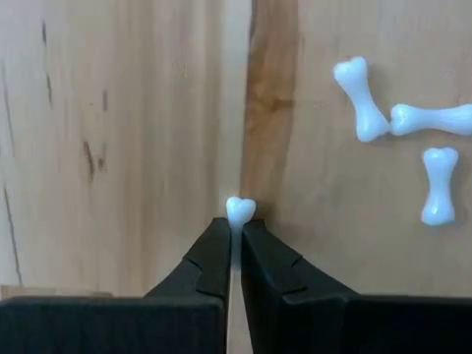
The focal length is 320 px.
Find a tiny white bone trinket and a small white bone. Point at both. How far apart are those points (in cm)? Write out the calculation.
Tiny white bone trinket: at (441, 157), depth ≈ 9.4 cm
Small white bone: at (373, 127), depth ≈ 9.3 cm
Offset across the image ≈ 2.3 cm
Depth offset = 9.4 - 9.3 = 0.1 cm
Straight-line distance = √(offset across the image² + depth offset²) = √(2.3² + 0.1²) = 2.3 cm
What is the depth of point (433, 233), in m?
0.101
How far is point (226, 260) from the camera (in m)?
0.073
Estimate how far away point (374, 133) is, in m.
0.094
